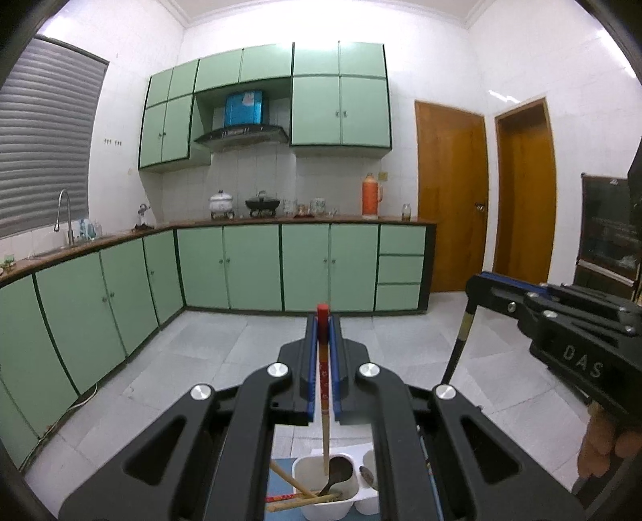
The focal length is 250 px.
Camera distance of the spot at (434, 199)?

approximately 227 centimeters

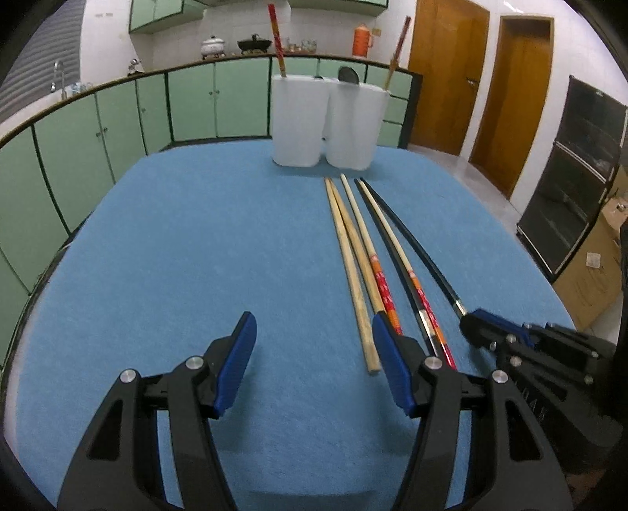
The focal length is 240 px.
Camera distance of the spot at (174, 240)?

approximately 19 centimeters

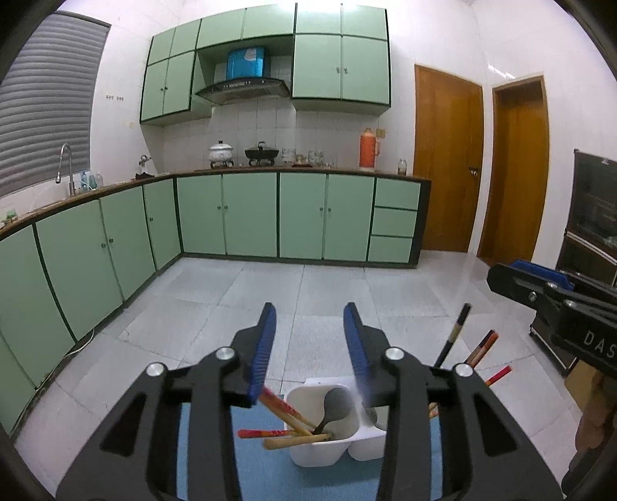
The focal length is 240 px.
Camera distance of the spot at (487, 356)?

approximately 95 centimeters

